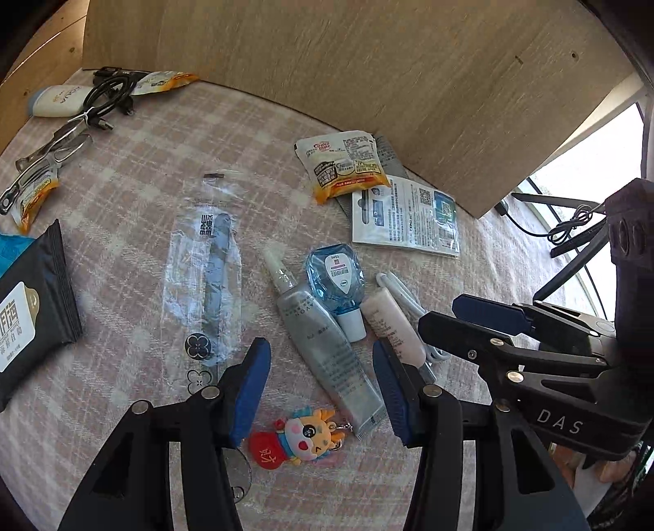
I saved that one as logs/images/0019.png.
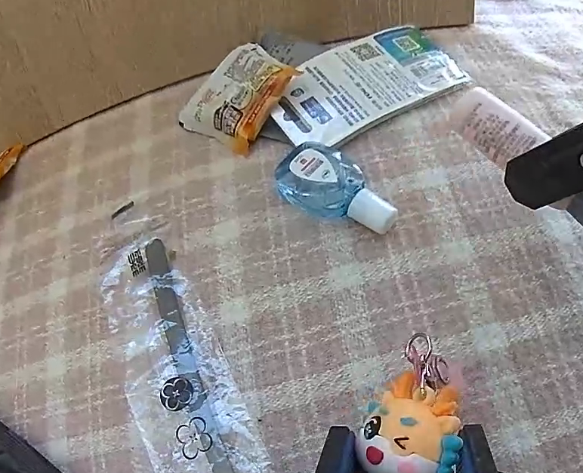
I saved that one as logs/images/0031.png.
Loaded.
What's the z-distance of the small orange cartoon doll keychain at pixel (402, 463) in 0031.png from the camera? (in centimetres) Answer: 9.5 cm.
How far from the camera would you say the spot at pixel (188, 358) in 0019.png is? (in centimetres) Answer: 11.1 cm.
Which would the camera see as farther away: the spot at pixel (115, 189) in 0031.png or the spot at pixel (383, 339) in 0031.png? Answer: The spot at pixel (115, 189) in 0031.png.
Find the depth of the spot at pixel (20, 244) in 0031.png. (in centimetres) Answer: 23.6 cm.
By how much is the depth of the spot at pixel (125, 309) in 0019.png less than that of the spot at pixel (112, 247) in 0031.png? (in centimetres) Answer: 11.1 cm.
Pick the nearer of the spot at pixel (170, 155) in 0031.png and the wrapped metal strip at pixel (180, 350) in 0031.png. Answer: The wrapped metal strip at pixel (180, 350) in 0031.png.
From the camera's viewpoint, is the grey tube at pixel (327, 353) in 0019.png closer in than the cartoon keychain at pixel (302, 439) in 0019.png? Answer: No.
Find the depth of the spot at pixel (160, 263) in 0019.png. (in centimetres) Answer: 11.8 cm.
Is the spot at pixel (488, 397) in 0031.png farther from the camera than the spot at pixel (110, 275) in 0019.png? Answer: Yes.
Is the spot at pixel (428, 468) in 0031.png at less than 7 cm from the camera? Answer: No.
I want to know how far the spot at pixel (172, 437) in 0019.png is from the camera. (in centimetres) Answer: 5.9 cm.
